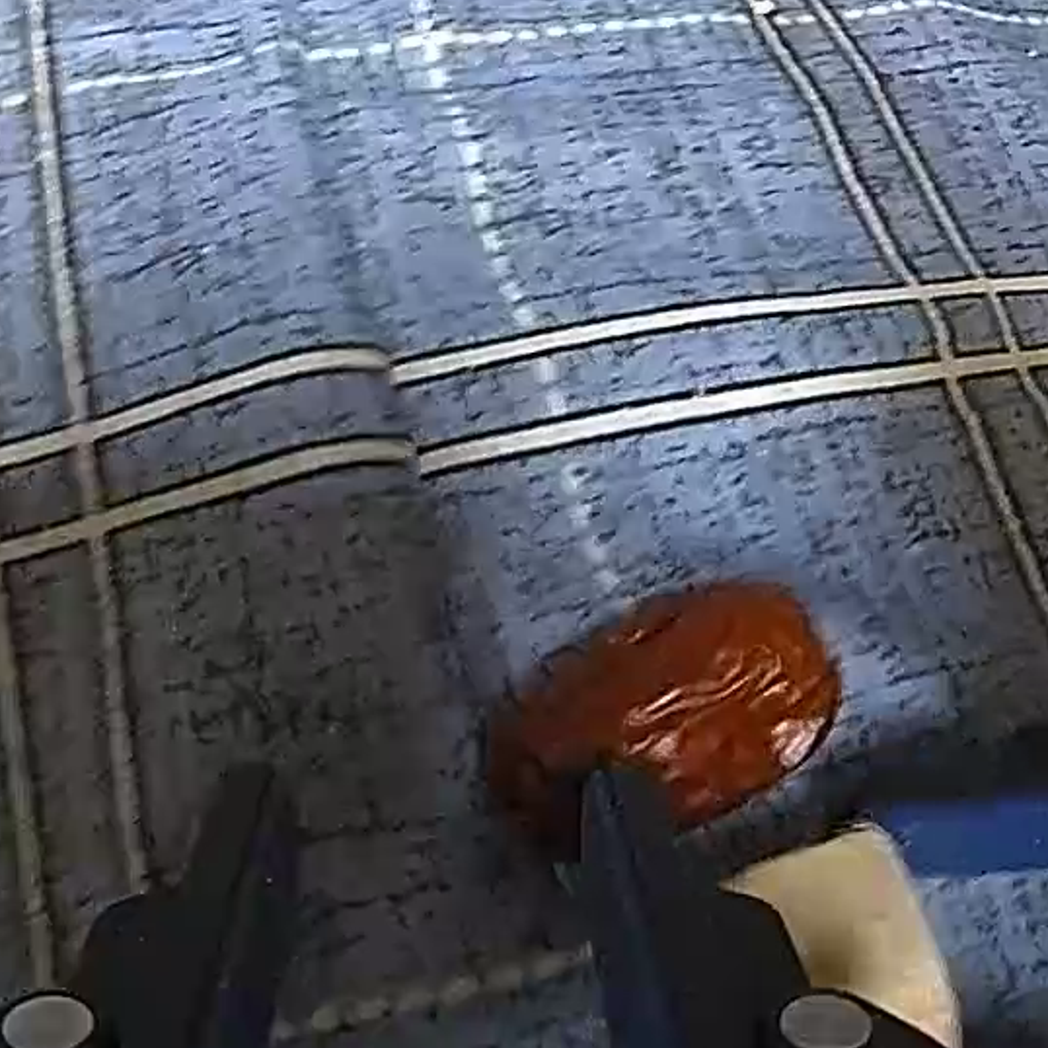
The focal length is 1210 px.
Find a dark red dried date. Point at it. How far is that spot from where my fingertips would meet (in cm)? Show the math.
Where the fingertips would meet: at (438, 802), depth ≈ 13.1 cm
Dark red dried date: at (710, 684), depth ≈ 13.9 cm
Forward = object depth − fingertip depth = 13.9 − 13.1 = 0.8 cm
Right of the fingertips ≈ 3.2 cm
Down from the fingertips ≈ -1.2 cm
Distance = √(forward² + right² + down²) = √(0.8² + 3.2² + (-1.2)²) = 3.5 cm
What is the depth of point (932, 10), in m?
0.226
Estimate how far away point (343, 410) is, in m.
0.169
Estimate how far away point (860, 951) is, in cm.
11.8
